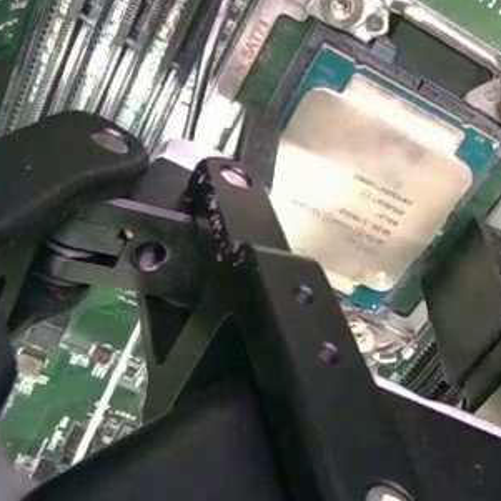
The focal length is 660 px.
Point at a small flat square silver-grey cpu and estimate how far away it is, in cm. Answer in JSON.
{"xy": [367, 177], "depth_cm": 14.9}
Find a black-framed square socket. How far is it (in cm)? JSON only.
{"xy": [435, 34], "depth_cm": 13.8}
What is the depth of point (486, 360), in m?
0.122
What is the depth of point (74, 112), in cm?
10.5
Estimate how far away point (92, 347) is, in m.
0.184
